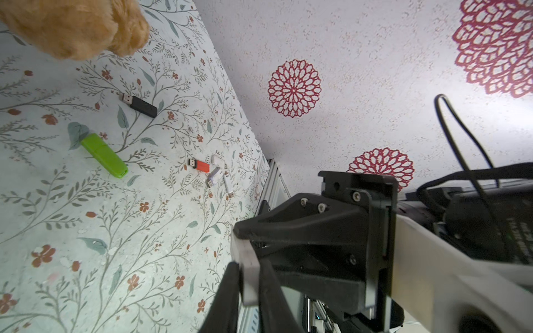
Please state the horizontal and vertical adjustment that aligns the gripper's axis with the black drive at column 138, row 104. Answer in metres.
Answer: 0.169 m to the left, 0.038 m up
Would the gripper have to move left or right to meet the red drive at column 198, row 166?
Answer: left
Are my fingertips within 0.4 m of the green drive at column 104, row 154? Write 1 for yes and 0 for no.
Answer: 1
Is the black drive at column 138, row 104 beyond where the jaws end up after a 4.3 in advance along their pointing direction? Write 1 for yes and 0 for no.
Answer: 1
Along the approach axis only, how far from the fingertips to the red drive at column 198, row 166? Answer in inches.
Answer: 10.4 in
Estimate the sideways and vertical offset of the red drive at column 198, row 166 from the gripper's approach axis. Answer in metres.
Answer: 0.107 m to the left, 0.079 m down
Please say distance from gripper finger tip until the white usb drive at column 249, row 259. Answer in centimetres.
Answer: 0.8 cm
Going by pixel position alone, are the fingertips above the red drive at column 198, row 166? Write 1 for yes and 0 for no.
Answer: 0
